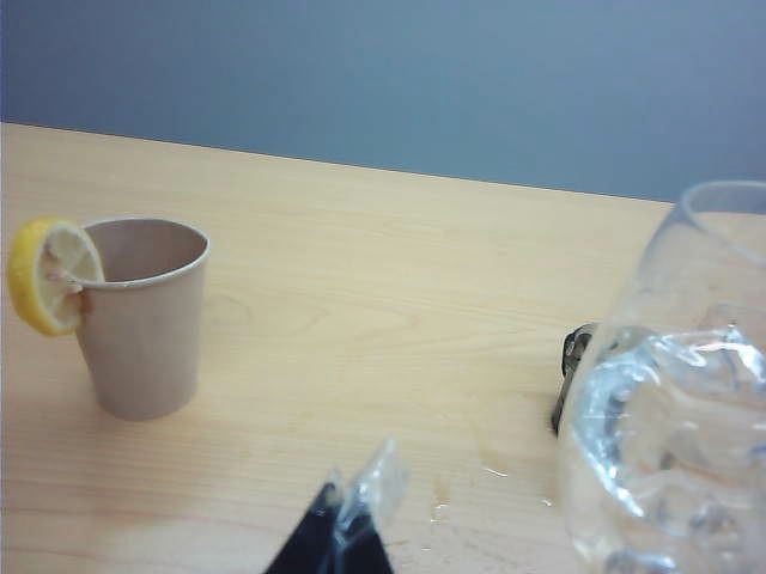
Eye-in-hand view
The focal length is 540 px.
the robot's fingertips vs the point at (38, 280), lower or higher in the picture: Lower.
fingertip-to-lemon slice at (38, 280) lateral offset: 0.139 m to the left.
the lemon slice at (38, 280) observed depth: 0.226 m.
